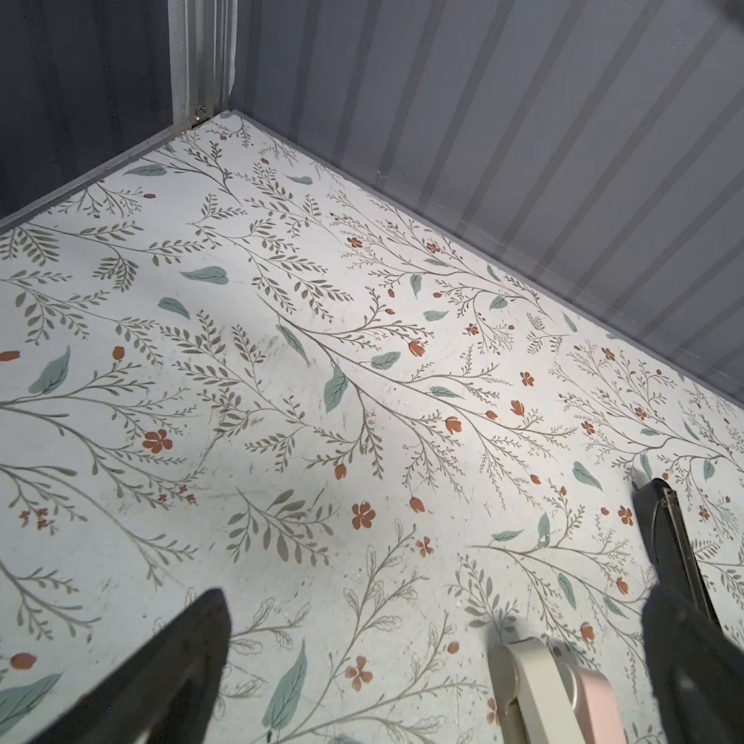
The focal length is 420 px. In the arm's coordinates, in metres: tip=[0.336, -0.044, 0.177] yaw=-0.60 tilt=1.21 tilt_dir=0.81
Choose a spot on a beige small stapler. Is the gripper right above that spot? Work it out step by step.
Beige small stapler: at (556, 701)
Where the gripper would land: (301, 695)
Gap right in the image ≈ 0.130 m
Gap up in the image ≈ -0.002 m
Image right, in the arm's axes = (cos(yaw), sin(yaw)) = (cos(-0.60), sin(-0.60)) = (0.825, -0.565)
Image up, in the arm's axes = (-sin(yaw), cos(yaw)) = (0.565, 0.825)
Move = gap right · image right + gap up · image up = 0.130 · (0.825, -0.565) + (-0.002) · (0.565, 0.825) = (0.106, -0.075) m
Goal = tip + move = (0.336, -0.044) + (0.106, -0.075) = (0.442, -0.119) m
Distance to move = √(0.106² + (-0.075)²) = 0.130 m
Lined up (within 0.02 m)? 0.130 ≥ 0.02, so no
